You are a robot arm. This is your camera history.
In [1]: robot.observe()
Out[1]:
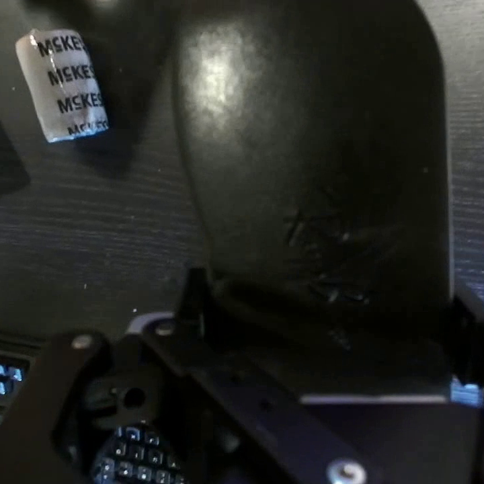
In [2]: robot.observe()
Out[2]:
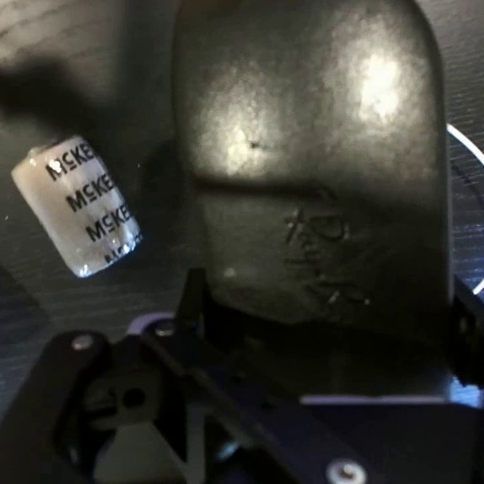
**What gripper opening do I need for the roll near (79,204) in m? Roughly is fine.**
0.05

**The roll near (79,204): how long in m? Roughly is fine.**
0.08

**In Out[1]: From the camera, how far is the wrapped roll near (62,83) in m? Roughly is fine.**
0.36

